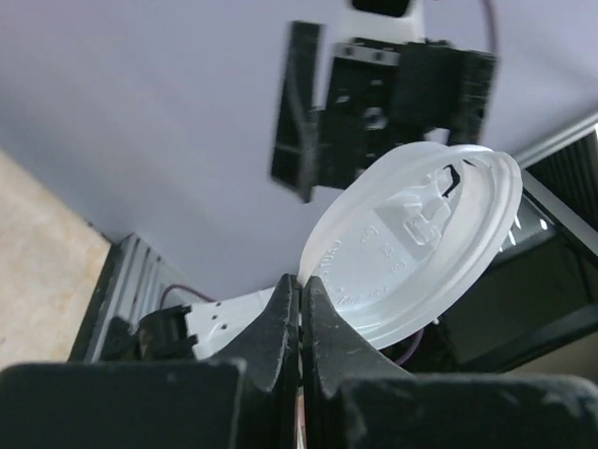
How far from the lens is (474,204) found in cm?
16.0

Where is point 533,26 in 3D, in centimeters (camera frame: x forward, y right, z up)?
(72.2, 38.9, 32.7)

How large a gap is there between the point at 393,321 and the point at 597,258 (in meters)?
4.708

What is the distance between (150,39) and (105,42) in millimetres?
70

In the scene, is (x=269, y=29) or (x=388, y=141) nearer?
(x=388, y=141)

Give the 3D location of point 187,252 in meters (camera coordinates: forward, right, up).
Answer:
(0.920, -0.234, -0.059)

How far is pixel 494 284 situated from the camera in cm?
461.3

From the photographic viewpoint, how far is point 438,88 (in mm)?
288

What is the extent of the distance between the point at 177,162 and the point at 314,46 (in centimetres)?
58.2

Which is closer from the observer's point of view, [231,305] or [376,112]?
[376,112]

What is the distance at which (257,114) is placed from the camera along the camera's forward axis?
2.528 ft

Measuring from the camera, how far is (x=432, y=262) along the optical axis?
0.578ft

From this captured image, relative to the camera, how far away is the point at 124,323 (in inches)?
28.19

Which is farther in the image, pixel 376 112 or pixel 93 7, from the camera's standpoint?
pixel 93 7

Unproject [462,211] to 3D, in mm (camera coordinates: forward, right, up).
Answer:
(164, 61, 5)

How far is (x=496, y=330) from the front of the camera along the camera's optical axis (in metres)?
4.324

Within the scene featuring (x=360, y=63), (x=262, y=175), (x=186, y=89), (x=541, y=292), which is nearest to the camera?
(x=360, y=63)

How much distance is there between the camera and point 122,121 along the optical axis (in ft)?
2.462

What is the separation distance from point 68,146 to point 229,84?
30.4cm

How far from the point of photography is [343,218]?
12.8 centimetres

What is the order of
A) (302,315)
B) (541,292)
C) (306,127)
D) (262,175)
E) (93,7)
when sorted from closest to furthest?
(302,315) < (306,127) < (93,7) < (262,175) < (541,292)

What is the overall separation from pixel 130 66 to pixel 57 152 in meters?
0.210

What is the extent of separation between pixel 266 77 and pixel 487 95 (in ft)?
1.705
